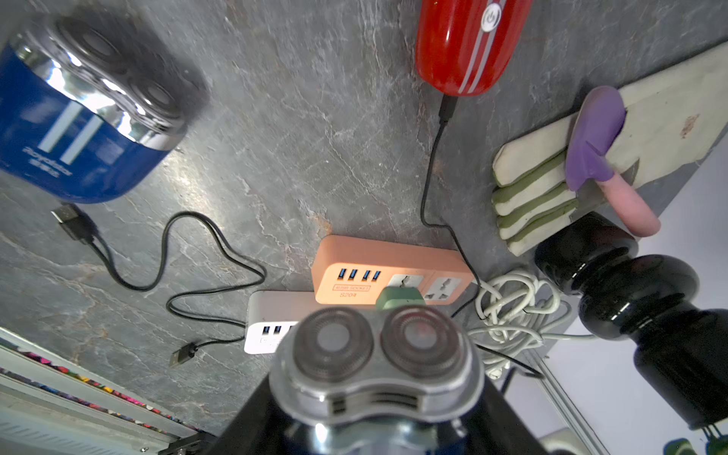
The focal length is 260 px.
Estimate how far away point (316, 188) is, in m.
0.19
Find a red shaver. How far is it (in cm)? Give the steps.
Location: (469, 43)
Edge pixels: (415, 48), (515, 48)
Span in pixels = 515 − 415 = 100 px
Physical span ≈ 5.2 cm
Distance from the camera = focal length × physical span / span in pixels = 260 × 5.2 / 100 = 13.5 cm
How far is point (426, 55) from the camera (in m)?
0.13
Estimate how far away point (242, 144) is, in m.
0.16
